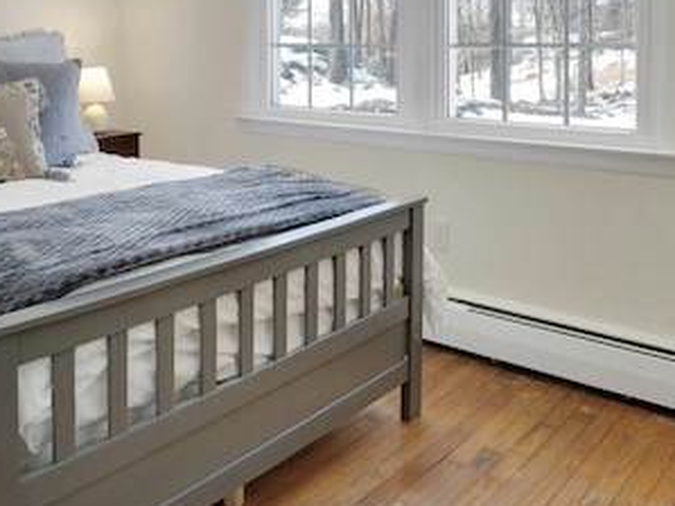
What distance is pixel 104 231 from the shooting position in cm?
193

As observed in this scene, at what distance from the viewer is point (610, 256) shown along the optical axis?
2.99 metres

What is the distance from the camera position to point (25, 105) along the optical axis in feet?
9.06

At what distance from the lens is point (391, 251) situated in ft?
8.40

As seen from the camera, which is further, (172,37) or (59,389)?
(172,37)

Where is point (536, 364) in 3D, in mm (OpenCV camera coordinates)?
(675, 380, 3144)

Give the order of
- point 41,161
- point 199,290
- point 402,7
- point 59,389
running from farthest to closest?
1. point 402,7
2. point 41,161
3. point 199,290
4. point 59,389

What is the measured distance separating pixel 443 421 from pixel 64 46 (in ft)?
7.63

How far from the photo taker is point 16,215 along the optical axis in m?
2.02

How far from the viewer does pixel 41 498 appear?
1.52 meters

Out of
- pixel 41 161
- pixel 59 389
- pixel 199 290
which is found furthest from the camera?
pixel 41 161

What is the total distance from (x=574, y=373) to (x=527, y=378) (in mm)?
156

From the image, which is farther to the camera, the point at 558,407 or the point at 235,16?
the point at 235,16

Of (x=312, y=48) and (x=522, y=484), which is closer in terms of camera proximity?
(x=522, y=484)

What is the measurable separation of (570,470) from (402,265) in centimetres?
71

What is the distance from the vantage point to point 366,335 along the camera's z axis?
2446mm

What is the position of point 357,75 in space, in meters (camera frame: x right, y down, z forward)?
(0.08, -0.75, 3.51)

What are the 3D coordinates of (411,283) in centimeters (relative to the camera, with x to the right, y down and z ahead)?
(22, 9, 265)

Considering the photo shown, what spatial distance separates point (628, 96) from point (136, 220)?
68.1 inches

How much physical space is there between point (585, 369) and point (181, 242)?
1.69m

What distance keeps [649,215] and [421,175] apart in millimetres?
837

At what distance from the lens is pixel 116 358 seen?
1.64 metres

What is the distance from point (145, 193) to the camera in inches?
94.6
